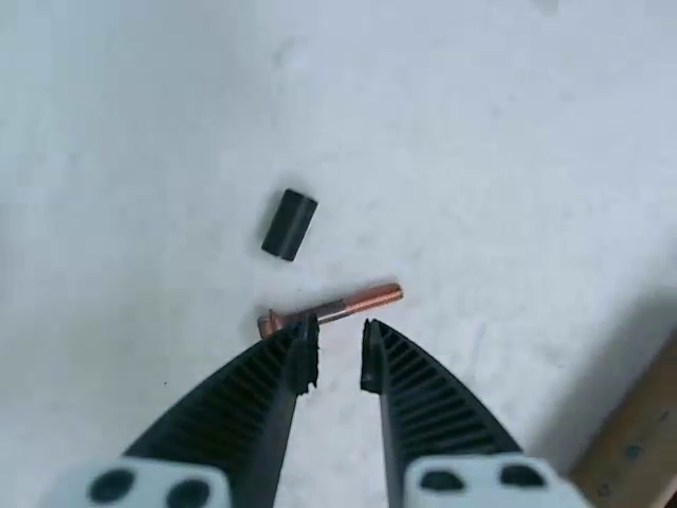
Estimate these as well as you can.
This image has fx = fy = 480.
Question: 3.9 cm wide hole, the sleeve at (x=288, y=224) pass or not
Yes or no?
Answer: Yes.

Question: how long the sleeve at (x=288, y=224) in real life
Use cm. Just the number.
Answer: 3.3

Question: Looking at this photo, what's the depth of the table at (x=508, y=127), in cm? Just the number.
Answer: 25.0

